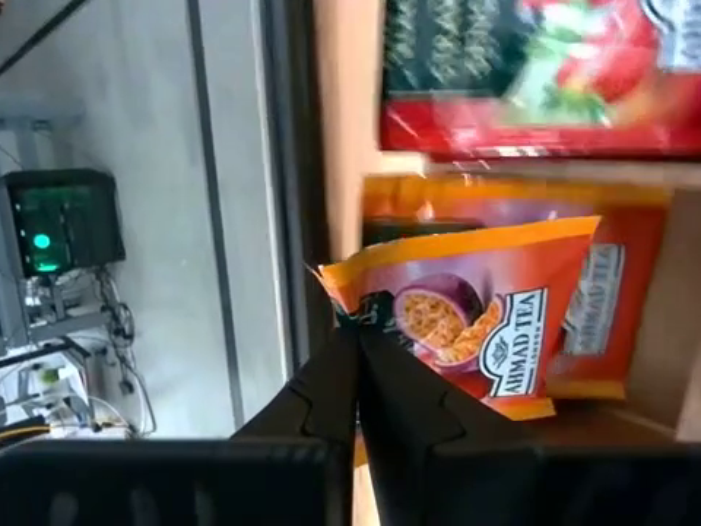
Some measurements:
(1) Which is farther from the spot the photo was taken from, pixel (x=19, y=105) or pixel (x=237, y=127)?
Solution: Pixel (x=19, y=105)
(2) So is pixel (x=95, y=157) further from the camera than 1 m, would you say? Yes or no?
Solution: Yes
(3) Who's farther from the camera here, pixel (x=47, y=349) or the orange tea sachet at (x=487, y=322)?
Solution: Pixel (x=47, y=349)
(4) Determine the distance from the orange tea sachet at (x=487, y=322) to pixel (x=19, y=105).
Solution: About 3.14 m
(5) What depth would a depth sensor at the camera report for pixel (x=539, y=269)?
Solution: About 0.12 m
